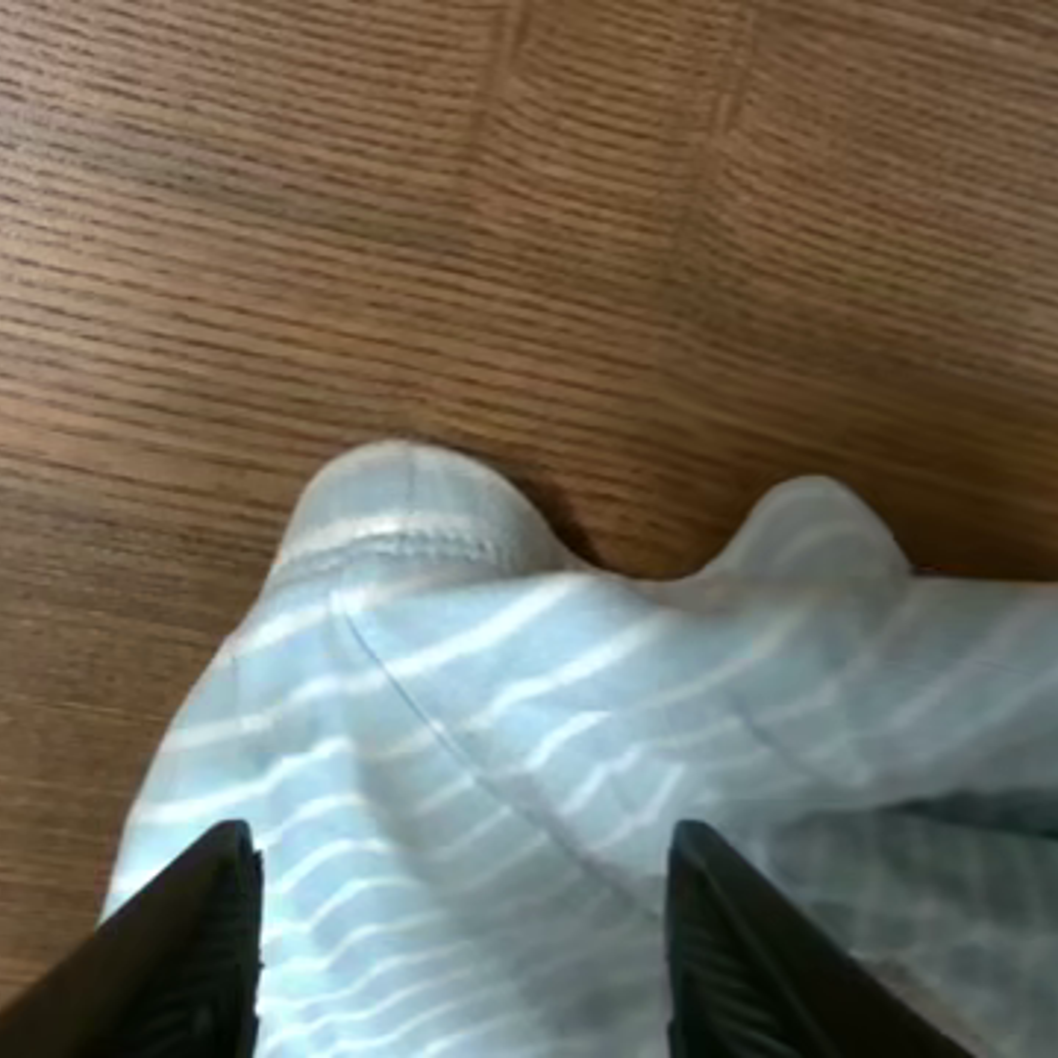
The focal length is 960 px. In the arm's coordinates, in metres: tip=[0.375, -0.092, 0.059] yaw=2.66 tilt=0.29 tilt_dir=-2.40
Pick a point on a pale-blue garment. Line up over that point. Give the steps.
Pale-blue garment: at (474, 706)
Going straight down, the gripper lands at: (431, 676)
Error right in the image ≈ 0.007 m
Error up in the image ≈ -0.005 m
Image right, in the arm's axes = (cos(yaw), sin(yaw)) = (cos(2.66), sin(2.66)) = (-0.886, 0.463)
Image up, in the arm's axes = (-sin(yaw), cos(yaw)) = (-0.463, -0.886)
Move = error right × image right + error up × image up = 0.007 × (-0.886, 0.463) + (-0.005) × (-0.463, -0.886) = (-0.004, 0.008) m
Goal = tip + move = (0.375, -0.092) + (-0.004, 0.008) = (0.371, -0.084) m
Distance to move = √((-0.004)² + 0.008²) = 0.009 m
Lined up to begin with (within 0.02 m)? 0.009 < 0.02, so yes
